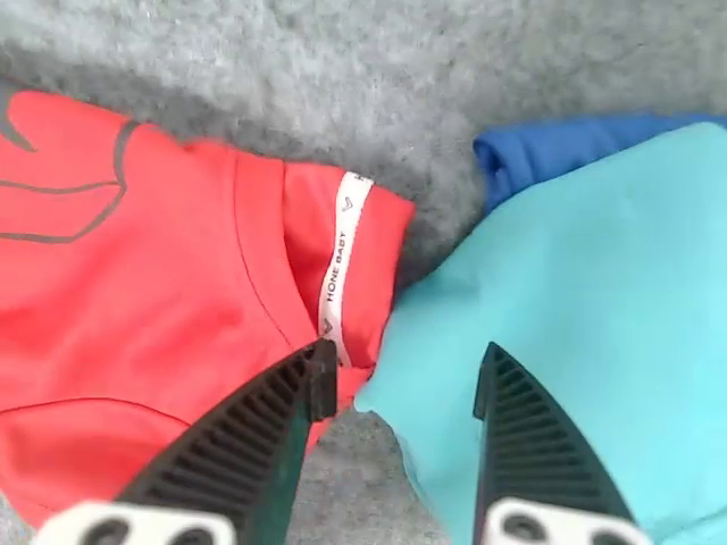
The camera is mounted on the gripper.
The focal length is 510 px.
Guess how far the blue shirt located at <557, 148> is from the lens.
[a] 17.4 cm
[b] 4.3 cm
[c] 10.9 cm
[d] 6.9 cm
[a] 17.4 cm

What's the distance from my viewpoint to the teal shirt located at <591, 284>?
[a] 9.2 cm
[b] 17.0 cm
[b] 17.0 cm

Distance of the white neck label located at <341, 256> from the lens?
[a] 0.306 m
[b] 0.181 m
[b] 0.181 m

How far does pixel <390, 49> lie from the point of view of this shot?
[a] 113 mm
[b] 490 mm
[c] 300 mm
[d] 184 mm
[d] 184 mm

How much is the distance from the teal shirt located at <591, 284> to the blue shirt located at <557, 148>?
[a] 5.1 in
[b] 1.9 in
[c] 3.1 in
[b] 1.9 in

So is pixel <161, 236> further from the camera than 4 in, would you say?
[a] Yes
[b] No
[a] Yes

